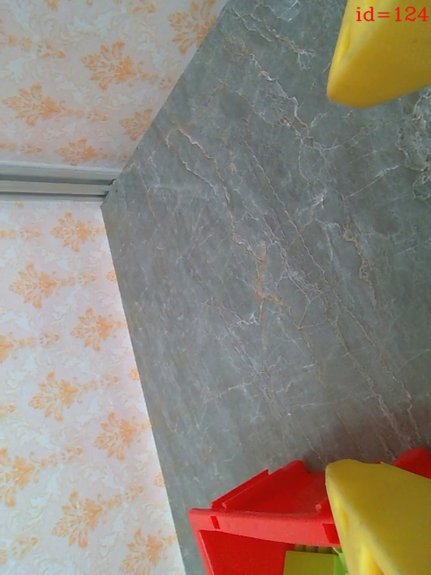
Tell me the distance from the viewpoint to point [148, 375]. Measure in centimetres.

43.4 cm

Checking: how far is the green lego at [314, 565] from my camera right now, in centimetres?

20.1 cm

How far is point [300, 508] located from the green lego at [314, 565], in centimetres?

5.0 cm

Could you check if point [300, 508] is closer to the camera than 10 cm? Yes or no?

No

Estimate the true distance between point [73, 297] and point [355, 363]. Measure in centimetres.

38.4 cm

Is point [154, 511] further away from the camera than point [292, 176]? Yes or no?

Yes

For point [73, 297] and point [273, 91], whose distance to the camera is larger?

Point [73, 297]

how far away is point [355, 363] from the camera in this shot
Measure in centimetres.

20.3 cm

